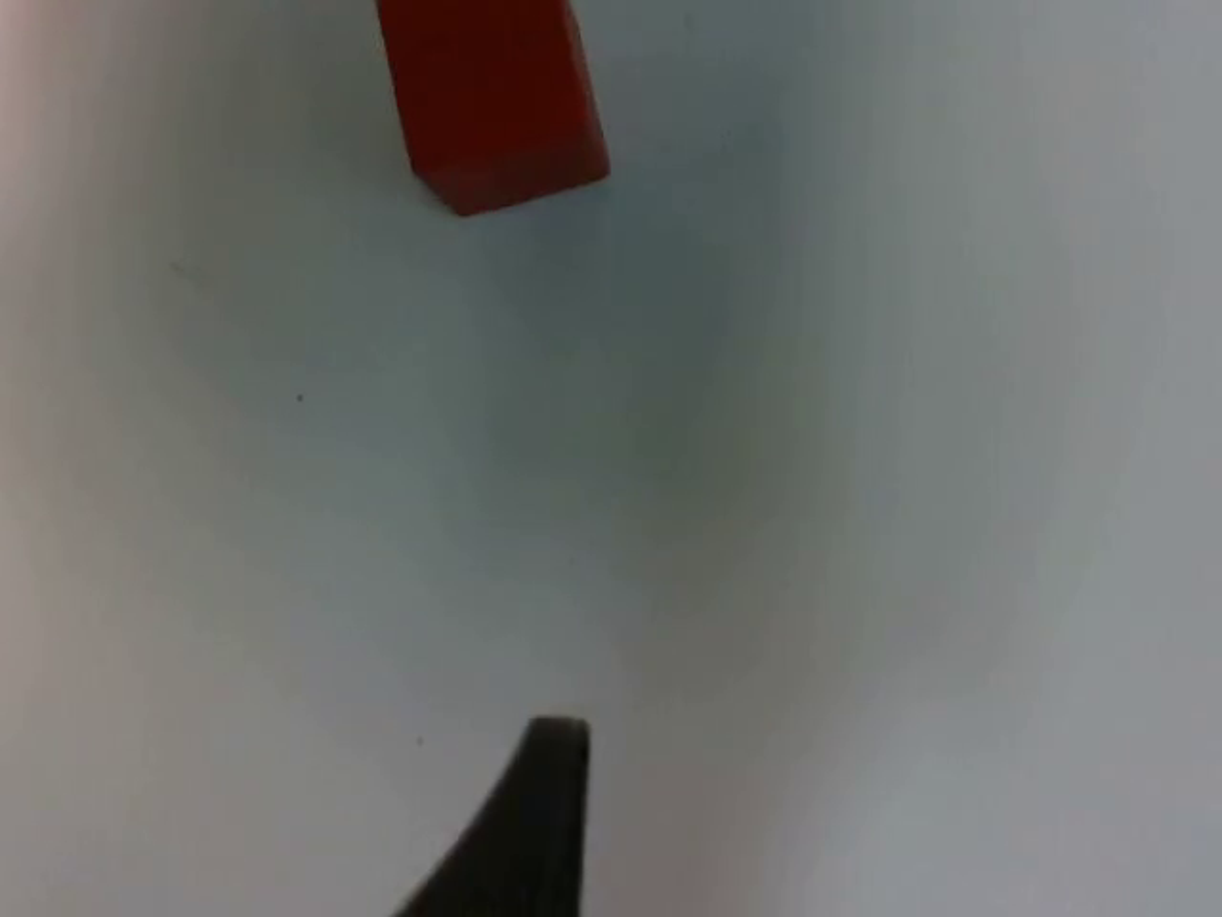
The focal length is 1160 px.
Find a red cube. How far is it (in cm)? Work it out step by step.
Location: (499, 115)
Edge pixels: (399, 113), (587, 70)
Apparent size = sqrt((587 - 399)^2 + (113 - 70)^2) = 193 px
Actual size: about 5.2 cm
Depth = focal length * actual size / apparent size = 1160 * 5.2 / 193 = 31.3 cm
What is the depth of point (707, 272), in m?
0.35
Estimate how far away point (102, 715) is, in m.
0.38
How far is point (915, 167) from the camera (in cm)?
34.8
